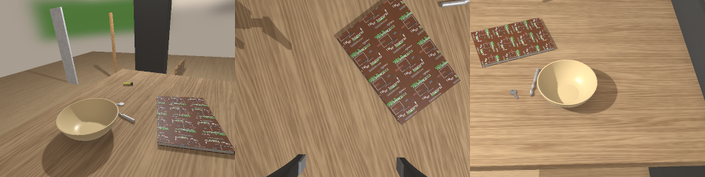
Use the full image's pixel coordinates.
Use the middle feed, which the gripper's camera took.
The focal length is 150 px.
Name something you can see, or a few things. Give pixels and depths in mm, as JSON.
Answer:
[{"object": "book", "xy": [399, 59], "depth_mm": 356}]

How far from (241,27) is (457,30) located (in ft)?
1.673

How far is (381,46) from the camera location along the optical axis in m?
0.355

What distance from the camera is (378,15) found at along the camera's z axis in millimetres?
353

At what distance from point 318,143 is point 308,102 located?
3.87 inches

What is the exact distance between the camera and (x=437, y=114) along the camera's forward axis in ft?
1.223

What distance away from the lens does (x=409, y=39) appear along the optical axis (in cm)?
35.6

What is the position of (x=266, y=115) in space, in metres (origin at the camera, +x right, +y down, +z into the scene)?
(-0.203, 0.064, 0.366)

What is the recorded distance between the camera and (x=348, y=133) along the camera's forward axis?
0.370 meters

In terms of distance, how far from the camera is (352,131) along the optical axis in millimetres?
370

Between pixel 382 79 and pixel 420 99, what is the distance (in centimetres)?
10.0

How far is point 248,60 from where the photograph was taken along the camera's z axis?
0.363 meters

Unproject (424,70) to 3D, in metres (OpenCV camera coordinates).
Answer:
(0.167, -0.041, 0.358)

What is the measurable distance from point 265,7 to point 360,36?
234 mm

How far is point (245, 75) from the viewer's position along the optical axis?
1.192 ft
